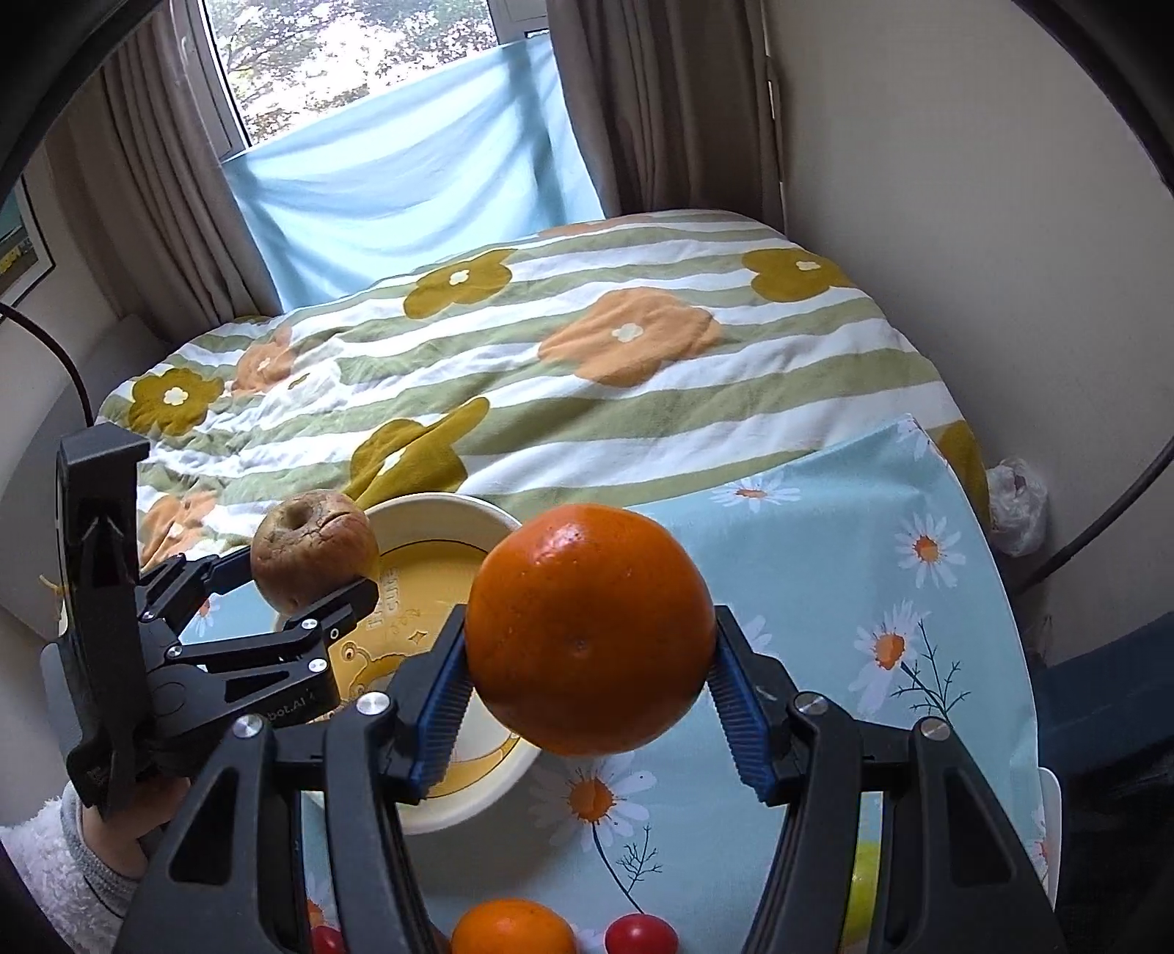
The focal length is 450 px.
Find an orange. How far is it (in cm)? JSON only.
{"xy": [588, 624], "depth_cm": 8.9}
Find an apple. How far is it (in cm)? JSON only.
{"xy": [315, 541], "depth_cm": 17.9}
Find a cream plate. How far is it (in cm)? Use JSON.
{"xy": [491, 756], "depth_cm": 20.0}
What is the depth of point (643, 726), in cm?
9.2
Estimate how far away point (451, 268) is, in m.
0.948
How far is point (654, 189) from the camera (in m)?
1.061
